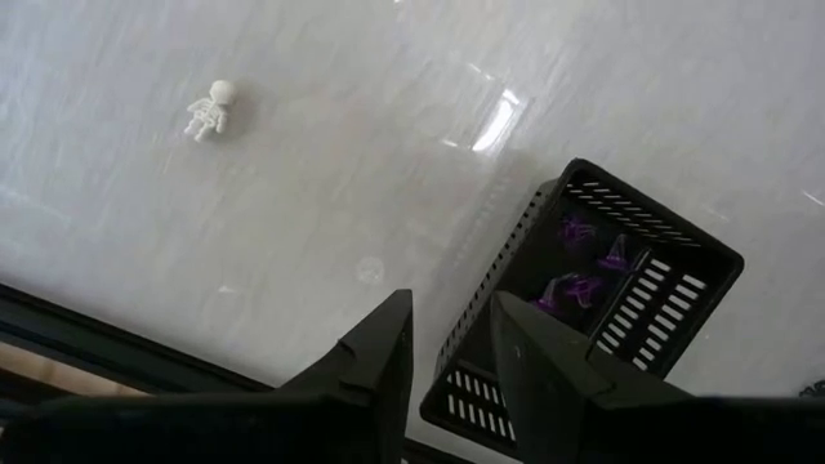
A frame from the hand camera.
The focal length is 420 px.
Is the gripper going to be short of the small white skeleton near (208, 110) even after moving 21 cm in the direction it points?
No.

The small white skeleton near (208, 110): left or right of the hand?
I'd say left.

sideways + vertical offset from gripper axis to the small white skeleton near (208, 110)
Shift 12.1 cm to the left and 4.3 cm up.

